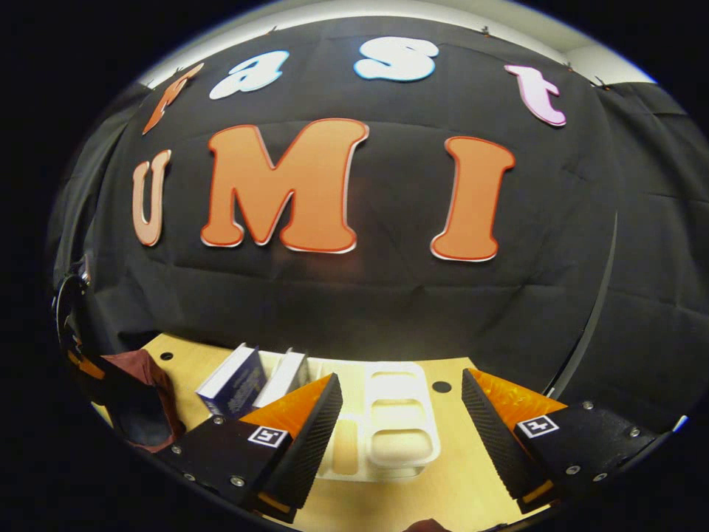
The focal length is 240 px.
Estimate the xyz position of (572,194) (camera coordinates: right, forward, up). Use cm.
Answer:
(58.8, 42.4, 23.7)

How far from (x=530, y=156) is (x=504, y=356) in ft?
2.25

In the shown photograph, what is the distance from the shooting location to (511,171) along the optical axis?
41.5 cm

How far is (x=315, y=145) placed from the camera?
1.332 feet

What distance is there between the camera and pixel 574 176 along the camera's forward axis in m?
0.41

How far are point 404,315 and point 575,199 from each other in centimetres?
62.5

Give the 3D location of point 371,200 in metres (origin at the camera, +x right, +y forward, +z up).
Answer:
(0.029, 0.445, 0.143)

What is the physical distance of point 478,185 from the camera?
1.402 ft

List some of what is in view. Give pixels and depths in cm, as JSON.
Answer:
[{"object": "bookshelf", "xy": [396, 421], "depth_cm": 27.5}]

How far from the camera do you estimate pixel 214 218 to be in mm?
456

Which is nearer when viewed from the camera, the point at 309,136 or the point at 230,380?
the point at 230,380

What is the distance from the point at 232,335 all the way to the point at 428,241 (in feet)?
1.97

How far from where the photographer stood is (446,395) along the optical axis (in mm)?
464

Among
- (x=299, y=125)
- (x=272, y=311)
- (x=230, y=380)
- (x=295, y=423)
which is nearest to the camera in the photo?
(x=295, y=423)

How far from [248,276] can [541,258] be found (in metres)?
0.74

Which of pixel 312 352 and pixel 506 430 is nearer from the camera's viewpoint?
pixel 506 430

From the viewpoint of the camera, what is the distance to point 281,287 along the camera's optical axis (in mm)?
521

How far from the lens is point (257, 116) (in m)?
0.39
